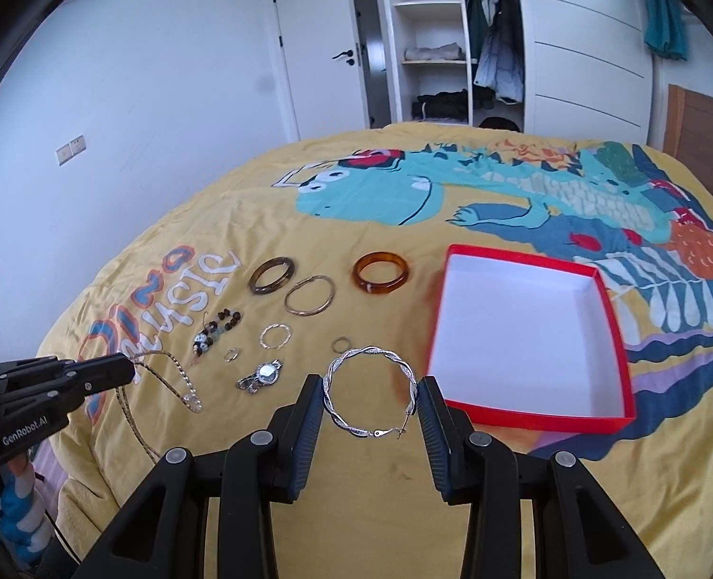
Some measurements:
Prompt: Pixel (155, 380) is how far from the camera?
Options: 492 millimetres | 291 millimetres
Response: 291 millimetres

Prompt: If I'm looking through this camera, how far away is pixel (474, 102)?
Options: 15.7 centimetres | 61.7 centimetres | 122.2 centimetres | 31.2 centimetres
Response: 122.2 centimetres

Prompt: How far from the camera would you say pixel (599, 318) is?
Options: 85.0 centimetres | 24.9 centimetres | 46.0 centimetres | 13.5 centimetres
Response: 24.9 centimetres

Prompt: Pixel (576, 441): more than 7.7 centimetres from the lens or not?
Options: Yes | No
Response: Yes

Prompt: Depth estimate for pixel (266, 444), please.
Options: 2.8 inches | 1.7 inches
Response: 2.8 inches

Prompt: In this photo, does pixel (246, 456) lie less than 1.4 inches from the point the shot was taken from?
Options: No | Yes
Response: No

